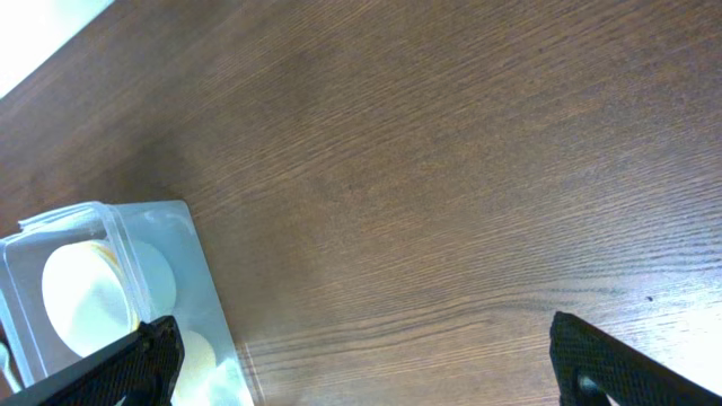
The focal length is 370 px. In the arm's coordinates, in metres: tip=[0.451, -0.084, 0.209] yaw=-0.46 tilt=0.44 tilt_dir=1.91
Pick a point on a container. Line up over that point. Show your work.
Container: at (133, 226)
Spot straight below the gripper: (443, 212)
Gap right in the image ≈ -0.255 m
Gap up in the image ≈ -0.016 m
Image right, in the arm's axes = (cos(yaw), sin(yaw)) = (cos(-0.46), sin(-0.46)) = (0.896, -0.444)
Image up, in the arm's axes = (-sin(yaw), cos(yaw)) = (0.444, 0.896)
Move = gap right × image right + gap up × image up = -0.255 × (0.896, -0.444) + (-0.016) × (0.444, 0.896) = (-0.236, 0.099) m
Goal = tip + move = (0.451, -0.084) + (-0.236, 0.099) = (0.215, 0.015) m
Length of the move = √((-0.236)² + 0.099²) = 0.256 m
Lined up to begin with (within 0.02 m)? 0.256 ≥ 0.02, so no
